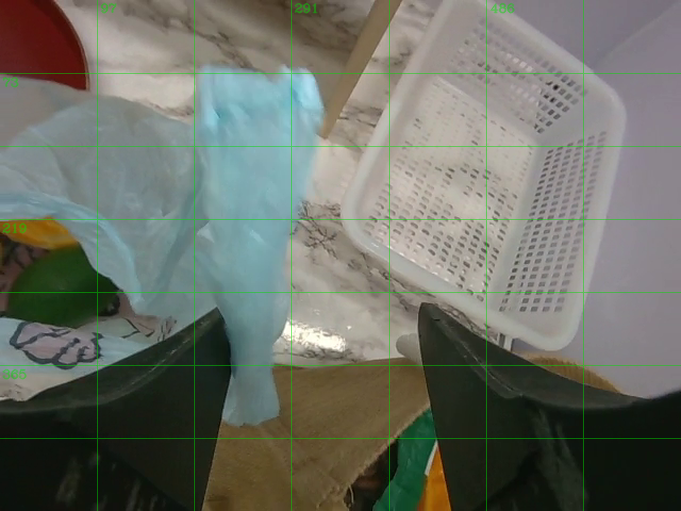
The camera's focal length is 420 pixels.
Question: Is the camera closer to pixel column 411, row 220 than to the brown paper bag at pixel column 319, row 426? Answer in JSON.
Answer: {"value": false}

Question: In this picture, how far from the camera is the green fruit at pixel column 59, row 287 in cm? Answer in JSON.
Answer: {"value_cm": 32.8}

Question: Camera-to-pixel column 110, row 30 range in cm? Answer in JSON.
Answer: {"value_cm": 44.3}

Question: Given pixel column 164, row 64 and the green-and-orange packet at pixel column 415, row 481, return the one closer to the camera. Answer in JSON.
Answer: {"value": "green-and-orange packet at pixel column 415, row 481"}

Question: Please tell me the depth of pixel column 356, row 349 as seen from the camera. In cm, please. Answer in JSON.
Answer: {"value_cm": 44.6}

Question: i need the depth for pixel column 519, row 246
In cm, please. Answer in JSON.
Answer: {"value_cm": 52.1}

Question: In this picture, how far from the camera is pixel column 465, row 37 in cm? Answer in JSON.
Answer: {"value_cm": 50.9}

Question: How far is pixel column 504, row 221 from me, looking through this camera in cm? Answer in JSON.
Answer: {"value_cm": 53.7}

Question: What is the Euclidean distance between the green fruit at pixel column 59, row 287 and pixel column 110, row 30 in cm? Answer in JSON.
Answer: {"value_cm": 29.3}

